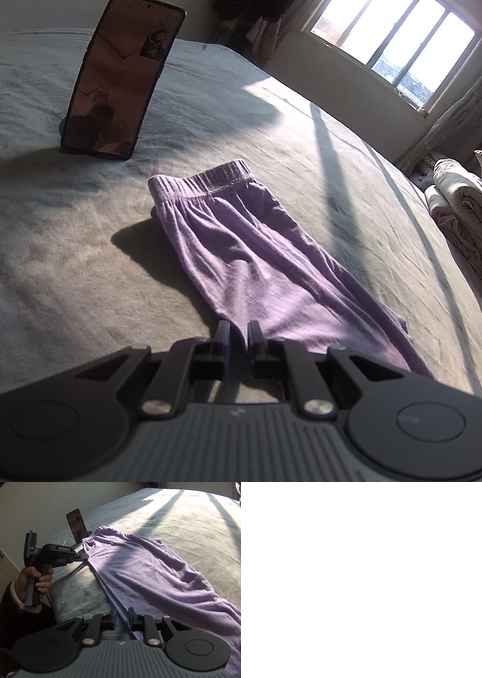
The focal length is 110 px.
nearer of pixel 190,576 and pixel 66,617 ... pixel 190,576
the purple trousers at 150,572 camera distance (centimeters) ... 21.1
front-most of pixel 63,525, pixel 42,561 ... pixel 42,561
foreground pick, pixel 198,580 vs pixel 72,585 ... pixel 198,580
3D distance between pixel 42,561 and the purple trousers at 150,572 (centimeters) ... 25.0
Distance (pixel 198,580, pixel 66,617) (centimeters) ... 26.6
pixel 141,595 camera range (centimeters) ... 18.8
